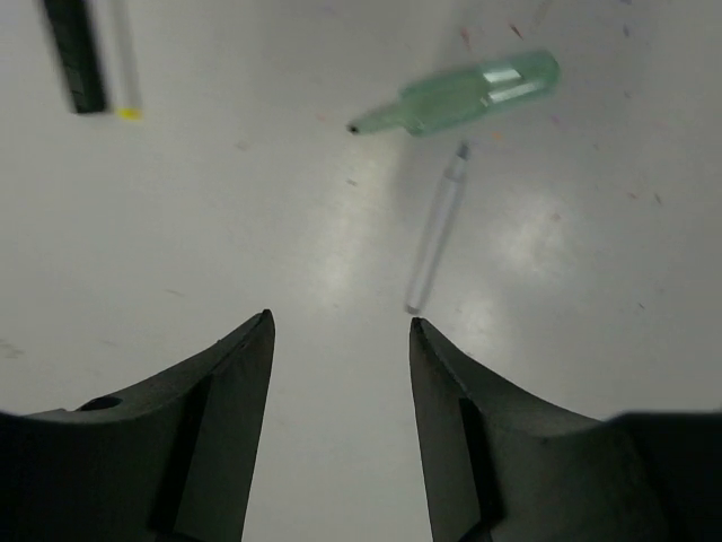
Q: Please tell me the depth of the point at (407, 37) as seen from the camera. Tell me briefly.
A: 25.6 cm, roughly.
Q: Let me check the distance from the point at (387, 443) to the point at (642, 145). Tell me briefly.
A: Looks like 27.4 cm.
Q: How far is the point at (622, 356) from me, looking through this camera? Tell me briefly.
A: That's 29.4 cm.
